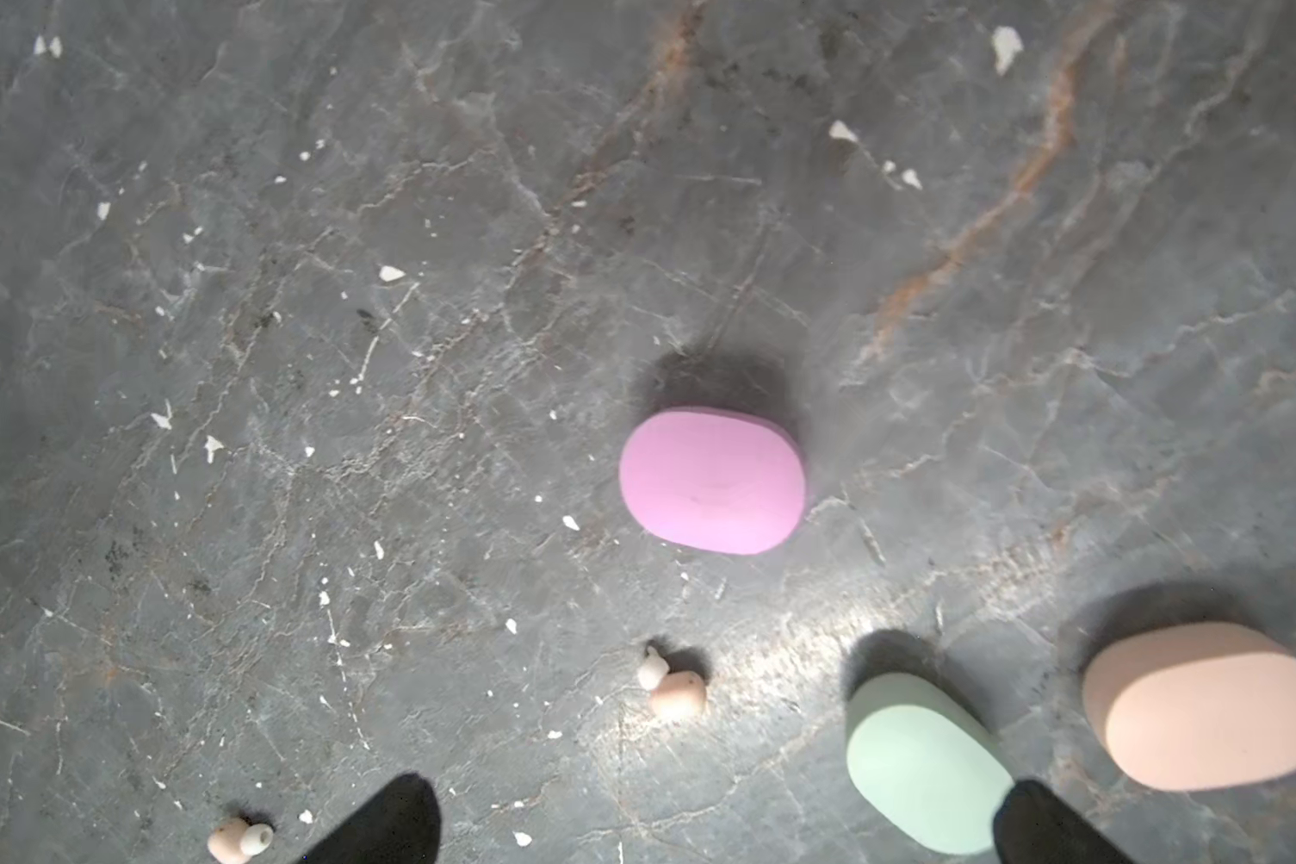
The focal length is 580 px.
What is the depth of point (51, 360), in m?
0.243
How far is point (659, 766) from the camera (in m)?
0.236
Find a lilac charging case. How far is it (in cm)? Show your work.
Pixel: (713, 482)
Opposite edges: (620, 466), (804, 493)
Apparent size = sqrt((804 - 620)^2 + (493 - 466)^2) = 186 px
Physical size: about 5.8 cm
Depth = focal length * physical size / apparent size = 580 * 5.8 / 186 = 18.1 cm
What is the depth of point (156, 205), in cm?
21.8
